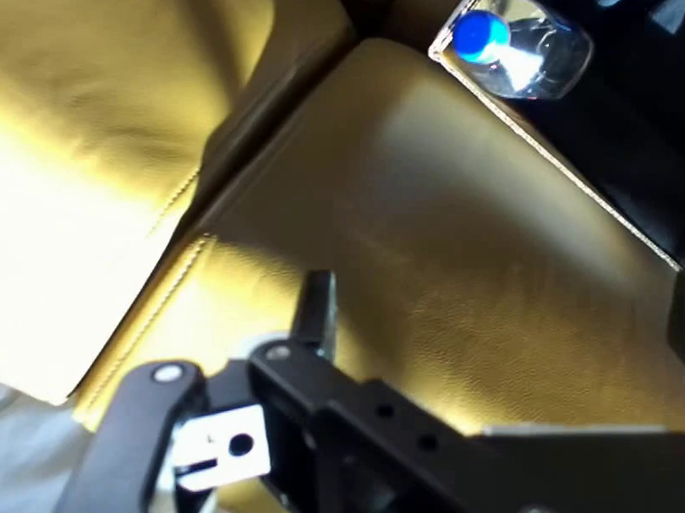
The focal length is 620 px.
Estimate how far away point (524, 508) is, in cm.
7.2
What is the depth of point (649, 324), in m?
0.42
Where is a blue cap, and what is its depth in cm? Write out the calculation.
Location: (483, 34)
Edge pixels: (453, 33), (509, 40)
Size in the image = sqrt((509 - 453)**2 + (40 - 33)**2) = 56 px
Real size ~ 3.6 cm
Distance from the camera = focal length * real size / size in the image = 620 * 3.6 / 56 = 39.9 cm
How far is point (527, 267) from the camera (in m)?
0.39
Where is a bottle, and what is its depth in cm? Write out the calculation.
Location: (524, 51)
Edge pixels: (492, 93), (542, 8)
Size in the image = sqrt((542 - 492)**2 + (93 - 8)**2) = 99 px
Real size ~ 7.0 cm
Distance from the camera = focal length * real size / size in the image = 620 * 7.0 / 99 = 43.8 cm
